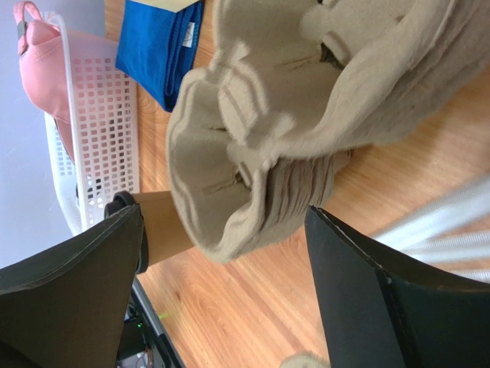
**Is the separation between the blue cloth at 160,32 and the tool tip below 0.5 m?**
Yes

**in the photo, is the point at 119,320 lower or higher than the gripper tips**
Lower

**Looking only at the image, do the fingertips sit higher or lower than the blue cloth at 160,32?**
Lower

